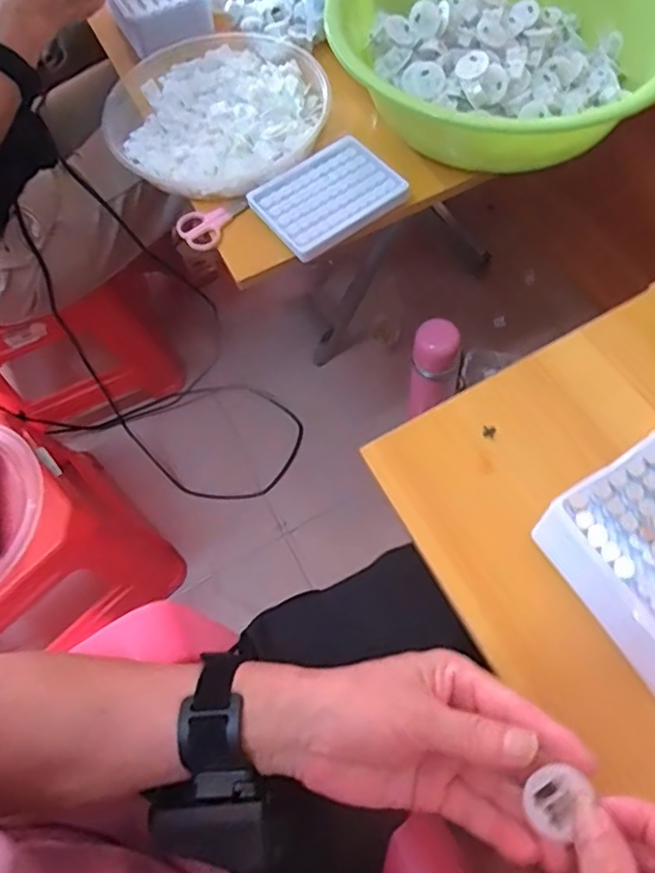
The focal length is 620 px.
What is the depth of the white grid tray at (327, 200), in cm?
59.8
